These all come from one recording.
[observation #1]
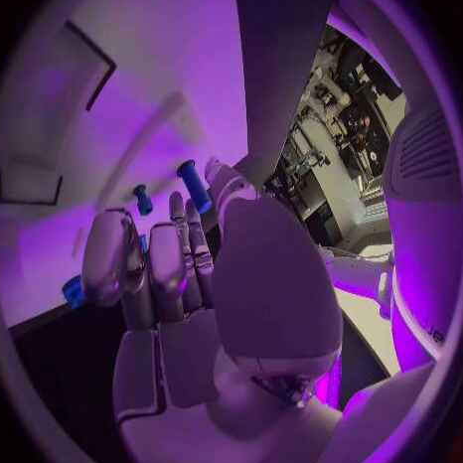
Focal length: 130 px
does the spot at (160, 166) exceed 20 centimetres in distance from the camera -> No
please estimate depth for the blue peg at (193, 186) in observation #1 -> 11.6 centimetres
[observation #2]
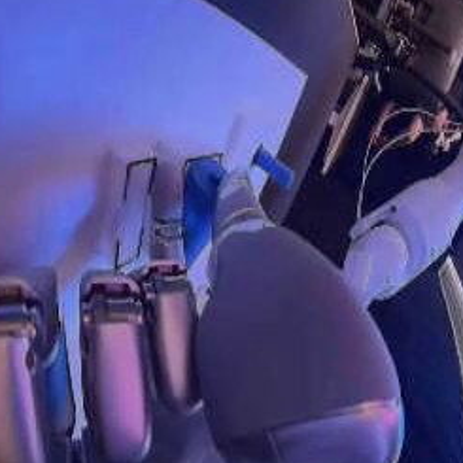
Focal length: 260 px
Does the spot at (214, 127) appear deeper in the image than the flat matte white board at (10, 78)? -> Yes
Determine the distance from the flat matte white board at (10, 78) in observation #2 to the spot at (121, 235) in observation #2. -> 9.1 centimetres
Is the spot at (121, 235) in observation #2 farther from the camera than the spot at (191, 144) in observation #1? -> Yes
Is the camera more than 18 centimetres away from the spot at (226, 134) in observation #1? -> No
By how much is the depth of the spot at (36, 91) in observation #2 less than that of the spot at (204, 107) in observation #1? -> 2.2 centimetres
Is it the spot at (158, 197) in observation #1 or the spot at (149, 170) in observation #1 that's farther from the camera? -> The spot at (158, 197) in observation #1
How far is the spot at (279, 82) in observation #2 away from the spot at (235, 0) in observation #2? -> 11.4 centimetres
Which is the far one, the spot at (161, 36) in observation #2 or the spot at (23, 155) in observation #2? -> The spot at (161, 36) in observation #2
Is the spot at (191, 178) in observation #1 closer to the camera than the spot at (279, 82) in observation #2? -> Yes
